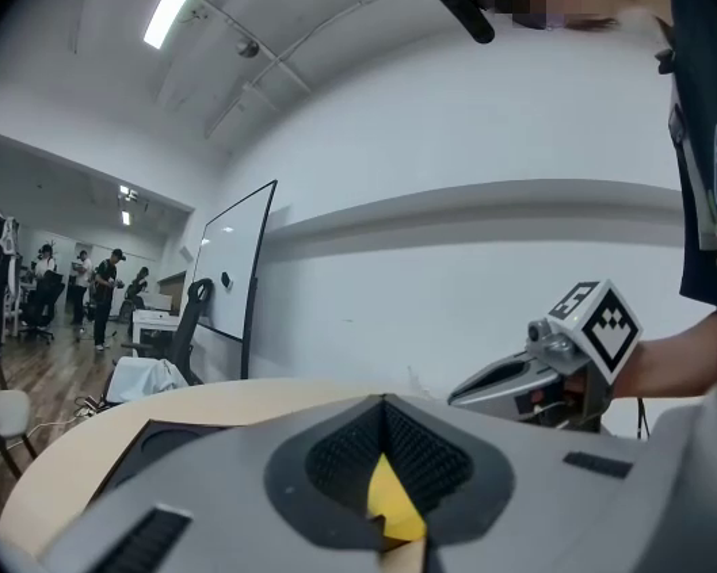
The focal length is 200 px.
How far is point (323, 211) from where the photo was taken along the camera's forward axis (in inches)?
38.73

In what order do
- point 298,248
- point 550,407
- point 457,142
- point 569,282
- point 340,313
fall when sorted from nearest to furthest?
point 550,407 < point 569,282 < point 457,142 < point 340,313 < point 298,248

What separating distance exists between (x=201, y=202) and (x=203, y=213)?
146 mm

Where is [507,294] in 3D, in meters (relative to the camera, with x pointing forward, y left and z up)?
(0.600, -0.513, -0.023)

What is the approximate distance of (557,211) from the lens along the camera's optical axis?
530mm

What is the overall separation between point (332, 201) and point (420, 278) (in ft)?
1.846

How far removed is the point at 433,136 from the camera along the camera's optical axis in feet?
2.404

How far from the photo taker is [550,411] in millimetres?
117

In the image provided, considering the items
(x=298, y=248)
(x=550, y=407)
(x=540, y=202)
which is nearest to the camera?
(x=550, y=407)

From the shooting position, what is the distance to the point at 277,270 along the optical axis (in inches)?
54.16

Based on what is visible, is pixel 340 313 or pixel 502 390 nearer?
pixel 502 390

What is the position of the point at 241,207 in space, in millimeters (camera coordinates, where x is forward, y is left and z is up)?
(1273, 796, 537)

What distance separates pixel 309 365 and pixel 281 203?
0.997 metres

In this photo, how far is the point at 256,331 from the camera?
1398 mm

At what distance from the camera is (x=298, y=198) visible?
1.140m

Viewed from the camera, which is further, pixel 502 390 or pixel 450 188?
pixel 450 188

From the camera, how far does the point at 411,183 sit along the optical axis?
739 millimetres

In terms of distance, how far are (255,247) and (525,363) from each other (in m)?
1.155

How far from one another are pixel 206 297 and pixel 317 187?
1063 mm

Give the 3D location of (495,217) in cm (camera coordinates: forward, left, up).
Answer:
(66.7, -51.8, 27.4)

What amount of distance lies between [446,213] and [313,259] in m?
0.755

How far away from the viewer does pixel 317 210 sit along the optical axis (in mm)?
1011

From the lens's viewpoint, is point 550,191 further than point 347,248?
No
